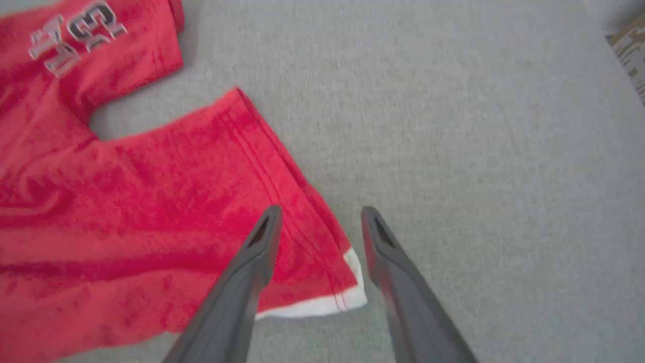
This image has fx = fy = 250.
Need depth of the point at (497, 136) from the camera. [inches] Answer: About 6.9 in from the camera.
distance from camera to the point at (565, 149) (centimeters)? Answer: 17.4 cm.
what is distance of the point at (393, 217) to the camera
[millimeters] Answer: It's about 162 mm away.
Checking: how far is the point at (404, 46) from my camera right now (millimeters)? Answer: 197 mm.
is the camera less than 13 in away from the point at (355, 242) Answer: Yep
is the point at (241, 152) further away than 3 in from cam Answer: Yep
